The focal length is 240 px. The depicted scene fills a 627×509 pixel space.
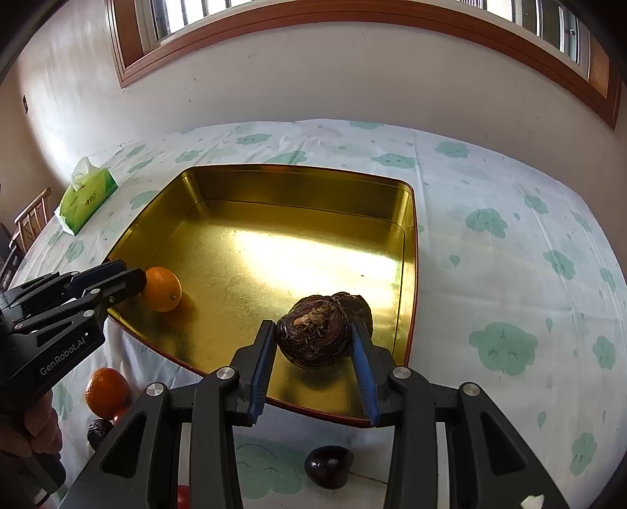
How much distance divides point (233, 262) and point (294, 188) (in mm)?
89

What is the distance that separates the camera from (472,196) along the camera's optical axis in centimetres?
24.6

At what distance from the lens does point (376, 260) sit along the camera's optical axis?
19.5 centimetres

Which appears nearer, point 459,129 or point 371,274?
point 371,274

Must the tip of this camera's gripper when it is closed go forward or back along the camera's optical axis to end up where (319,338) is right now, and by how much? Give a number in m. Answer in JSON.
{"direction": "back", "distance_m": 0.022}

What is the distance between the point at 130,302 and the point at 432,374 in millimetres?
262

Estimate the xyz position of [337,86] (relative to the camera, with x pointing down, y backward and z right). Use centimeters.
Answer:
(-40.2, -43.1, 5.6)

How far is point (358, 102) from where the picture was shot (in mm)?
449

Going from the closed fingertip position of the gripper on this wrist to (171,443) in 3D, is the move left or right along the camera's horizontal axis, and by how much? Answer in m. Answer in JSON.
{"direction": "left", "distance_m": 0.046}

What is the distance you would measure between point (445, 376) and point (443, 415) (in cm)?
8.6

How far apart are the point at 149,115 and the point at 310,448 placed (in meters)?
0.99

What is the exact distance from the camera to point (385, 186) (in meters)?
0.19

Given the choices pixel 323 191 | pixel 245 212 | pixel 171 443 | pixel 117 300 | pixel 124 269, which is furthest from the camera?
pixel 245 212

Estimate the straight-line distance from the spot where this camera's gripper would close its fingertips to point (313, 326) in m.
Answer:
0.02

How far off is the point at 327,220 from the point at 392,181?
0.238 feet

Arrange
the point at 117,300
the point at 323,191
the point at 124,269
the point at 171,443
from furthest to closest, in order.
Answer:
the point at 323,191
the point at 124,269
the point at 117,300
the point at 171,443

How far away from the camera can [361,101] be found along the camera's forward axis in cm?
44.3

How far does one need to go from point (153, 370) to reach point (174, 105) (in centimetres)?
78.5

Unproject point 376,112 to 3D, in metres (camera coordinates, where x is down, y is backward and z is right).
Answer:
(-0.346, -0.454, 0.143)

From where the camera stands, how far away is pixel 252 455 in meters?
0.11

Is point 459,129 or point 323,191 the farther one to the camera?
point 459,129

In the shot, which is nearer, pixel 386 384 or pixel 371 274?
pixel 386 384

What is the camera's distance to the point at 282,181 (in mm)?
217

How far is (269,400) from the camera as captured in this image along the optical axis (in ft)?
0.30

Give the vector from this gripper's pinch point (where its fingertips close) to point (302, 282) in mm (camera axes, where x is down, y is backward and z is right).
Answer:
(-23, -59, -9)

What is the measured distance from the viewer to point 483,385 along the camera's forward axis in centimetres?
12.1

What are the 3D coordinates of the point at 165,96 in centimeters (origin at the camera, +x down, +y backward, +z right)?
(-54.6, -52.6, -47.7)
